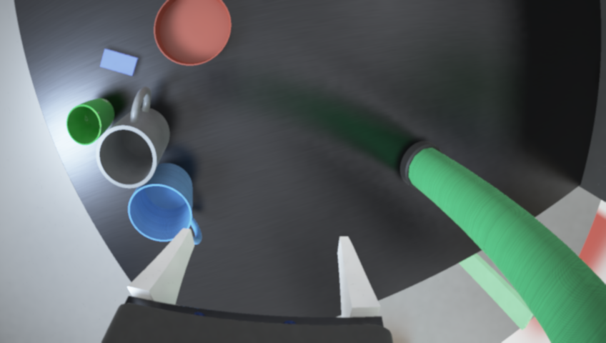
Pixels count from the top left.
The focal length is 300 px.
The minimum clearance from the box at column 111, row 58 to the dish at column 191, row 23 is 3.8 cm.
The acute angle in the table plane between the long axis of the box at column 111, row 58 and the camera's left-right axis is 24°.
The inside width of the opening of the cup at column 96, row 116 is 5.0 cm.
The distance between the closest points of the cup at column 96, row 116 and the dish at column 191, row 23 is 10.7 cm.
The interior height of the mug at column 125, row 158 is 9.1 cm.
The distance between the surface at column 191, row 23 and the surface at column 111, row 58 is 11.9 cm.
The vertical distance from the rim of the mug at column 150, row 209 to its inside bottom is 7.6 cm.
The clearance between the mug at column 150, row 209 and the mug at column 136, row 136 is 0.8 cm.
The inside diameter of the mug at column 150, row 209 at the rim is 8.3 cm.
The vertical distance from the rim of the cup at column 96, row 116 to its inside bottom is 6.0 cm.
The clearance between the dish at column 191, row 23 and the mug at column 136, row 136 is 4.3 cm.
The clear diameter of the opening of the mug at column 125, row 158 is 6.8 cm.
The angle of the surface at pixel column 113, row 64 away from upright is 90°.
